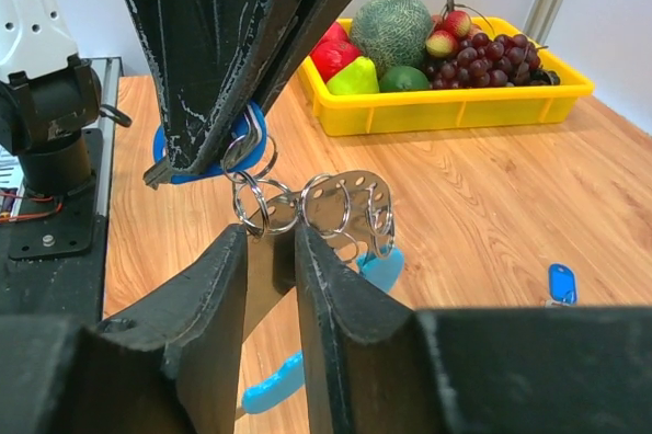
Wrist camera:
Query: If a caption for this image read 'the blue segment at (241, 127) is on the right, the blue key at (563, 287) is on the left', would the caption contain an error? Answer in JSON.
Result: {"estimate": "yes"}
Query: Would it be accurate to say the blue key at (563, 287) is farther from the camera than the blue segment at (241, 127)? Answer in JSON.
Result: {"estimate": "yes"}
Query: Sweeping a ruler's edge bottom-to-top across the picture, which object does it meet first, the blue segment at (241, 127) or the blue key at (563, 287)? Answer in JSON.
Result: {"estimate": "the blue key"}
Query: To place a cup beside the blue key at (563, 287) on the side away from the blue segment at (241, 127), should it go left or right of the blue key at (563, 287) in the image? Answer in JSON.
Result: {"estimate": "right"}
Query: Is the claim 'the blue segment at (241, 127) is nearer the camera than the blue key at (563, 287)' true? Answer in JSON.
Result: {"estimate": "yes"}
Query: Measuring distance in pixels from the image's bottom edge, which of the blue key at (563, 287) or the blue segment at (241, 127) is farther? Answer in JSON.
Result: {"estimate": "the blue segment"}
